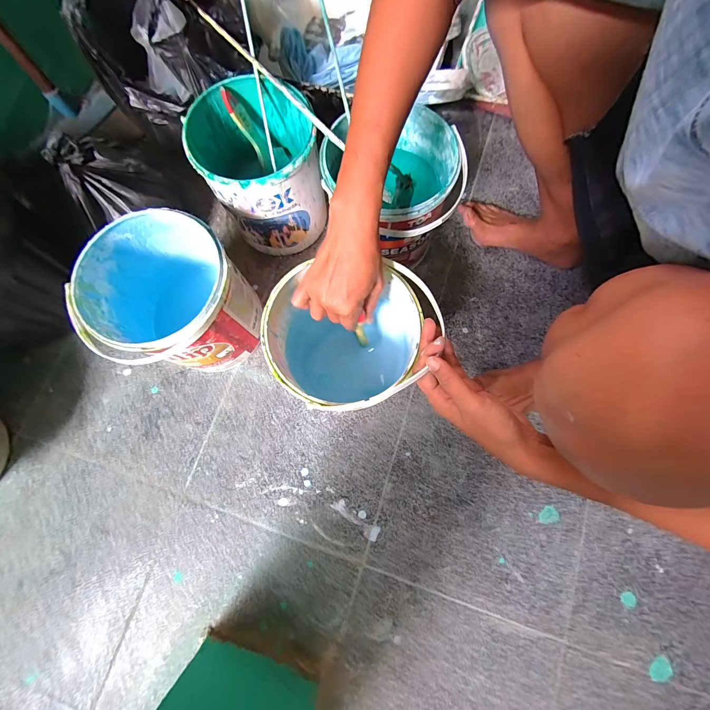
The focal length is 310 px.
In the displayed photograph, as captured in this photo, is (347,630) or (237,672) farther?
(347,630)

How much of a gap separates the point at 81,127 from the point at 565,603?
1170 mm

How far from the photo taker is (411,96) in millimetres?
271

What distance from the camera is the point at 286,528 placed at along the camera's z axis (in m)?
0.482

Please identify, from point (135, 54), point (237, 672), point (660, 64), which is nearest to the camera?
point (660, 64)

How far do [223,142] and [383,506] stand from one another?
639 mm

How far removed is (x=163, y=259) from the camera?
18.87 inches

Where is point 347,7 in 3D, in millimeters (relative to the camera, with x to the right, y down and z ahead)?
(-16, -757, 674)

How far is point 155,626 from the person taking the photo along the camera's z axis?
1.494ft

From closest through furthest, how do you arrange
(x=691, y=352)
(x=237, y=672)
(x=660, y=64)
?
(x=691, y=352)
(x=660, y=64)
(x=237, y=672)

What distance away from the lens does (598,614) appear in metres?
0.450

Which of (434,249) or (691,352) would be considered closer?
(691,352)

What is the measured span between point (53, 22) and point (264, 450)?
846 millimetres

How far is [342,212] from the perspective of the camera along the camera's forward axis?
0.288 meters

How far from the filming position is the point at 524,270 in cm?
56.2

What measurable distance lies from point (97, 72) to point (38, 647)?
0.853 meters

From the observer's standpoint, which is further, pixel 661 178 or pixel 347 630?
pixel 347 630

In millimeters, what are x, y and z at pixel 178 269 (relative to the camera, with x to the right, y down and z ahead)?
(-290, -140, 507)

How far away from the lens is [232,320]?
16.96 inches

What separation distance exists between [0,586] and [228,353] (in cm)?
48.3

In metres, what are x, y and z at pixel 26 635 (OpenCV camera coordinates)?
(-0.480, 0.411, 0.453)

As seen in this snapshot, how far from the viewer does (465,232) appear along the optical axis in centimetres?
57.4

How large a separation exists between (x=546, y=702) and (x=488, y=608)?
13.0 centimetres
